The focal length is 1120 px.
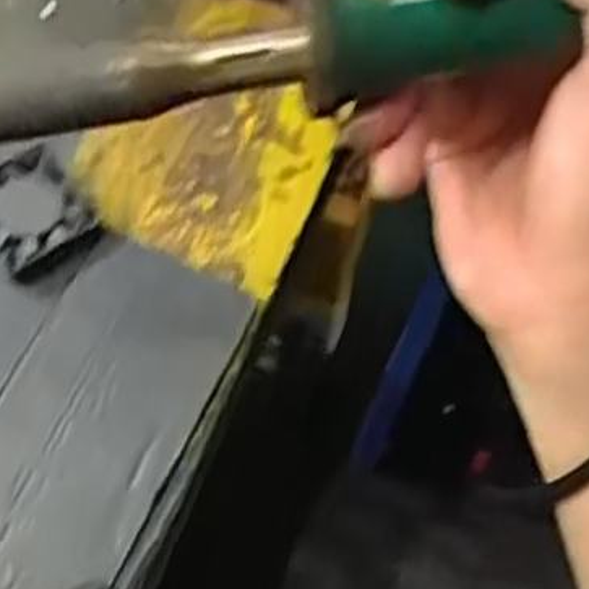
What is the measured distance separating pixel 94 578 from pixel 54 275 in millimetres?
114

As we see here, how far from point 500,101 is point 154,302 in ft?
0.478

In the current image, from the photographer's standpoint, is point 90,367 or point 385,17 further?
point 90,367

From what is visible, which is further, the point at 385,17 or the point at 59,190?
the point at 59,190

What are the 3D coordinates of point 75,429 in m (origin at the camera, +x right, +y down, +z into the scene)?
(-0.074, 0.045, 0.374)

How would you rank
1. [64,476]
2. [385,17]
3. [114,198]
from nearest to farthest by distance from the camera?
[385,17], [64,476], [114,198]

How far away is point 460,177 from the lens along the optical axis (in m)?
0.340

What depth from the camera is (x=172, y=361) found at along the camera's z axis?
0.392m

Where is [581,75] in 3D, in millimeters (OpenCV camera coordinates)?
(70, -52, 287)

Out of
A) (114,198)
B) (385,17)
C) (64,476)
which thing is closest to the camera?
(385,17)

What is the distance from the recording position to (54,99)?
0.274 meters

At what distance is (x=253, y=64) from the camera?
0.285 metres

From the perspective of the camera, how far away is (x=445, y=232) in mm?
335

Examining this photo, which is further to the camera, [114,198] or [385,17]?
[114,198]

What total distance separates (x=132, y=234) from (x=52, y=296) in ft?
0.121

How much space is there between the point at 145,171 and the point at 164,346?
0.075 meters

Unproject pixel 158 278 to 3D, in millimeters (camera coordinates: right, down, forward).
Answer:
(-48, -5, 400)

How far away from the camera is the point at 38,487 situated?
363mm

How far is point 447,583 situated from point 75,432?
209mm

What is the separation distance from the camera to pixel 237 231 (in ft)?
1.351

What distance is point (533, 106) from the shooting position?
314 mm

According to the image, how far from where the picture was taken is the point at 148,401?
382 mm

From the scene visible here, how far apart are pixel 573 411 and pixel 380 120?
10.7 centimetres
